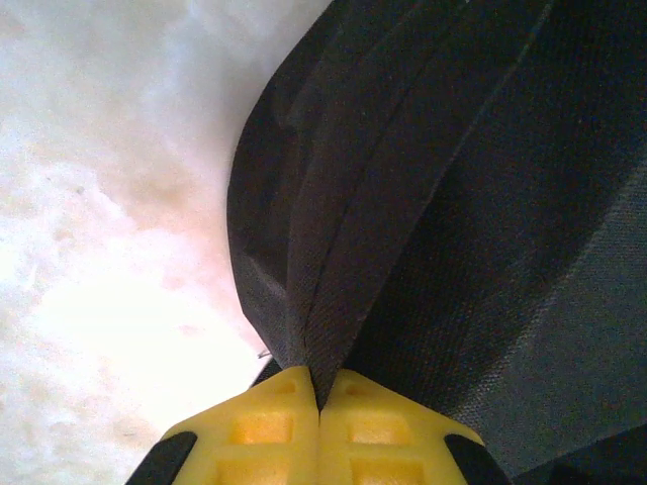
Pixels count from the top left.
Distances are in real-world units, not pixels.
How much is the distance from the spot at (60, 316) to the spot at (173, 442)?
4.7 in

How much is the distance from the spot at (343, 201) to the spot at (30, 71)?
4.5 in

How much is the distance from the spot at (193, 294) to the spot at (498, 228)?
4.8 in

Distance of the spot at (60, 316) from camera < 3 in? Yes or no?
No

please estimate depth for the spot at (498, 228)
4.1 in

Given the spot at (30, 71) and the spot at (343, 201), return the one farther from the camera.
The spot at (30, 71)

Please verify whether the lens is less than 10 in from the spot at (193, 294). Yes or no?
Yes

